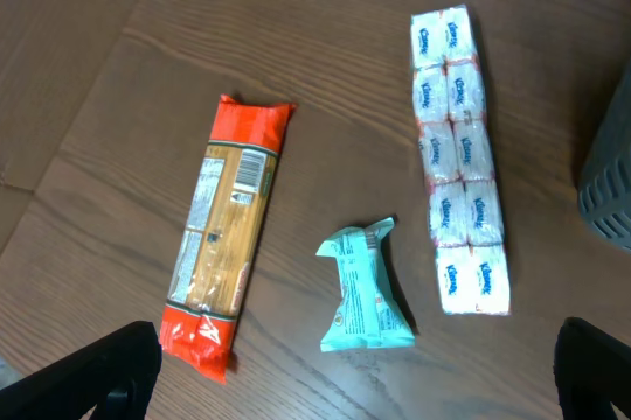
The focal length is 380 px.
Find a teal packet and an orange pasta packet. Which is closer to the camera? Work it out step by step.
Teal packet: at (368, 326), depth: about 34.4 cm
Orange pasta packet: at (235, 176), depth: about 40.5 cm
Comparison: 34.4 < 40.5
Closer: teal packet
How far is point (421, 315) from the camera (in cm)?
36.7
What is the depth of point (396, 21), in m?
0.43
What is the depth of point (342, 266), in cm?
34.9
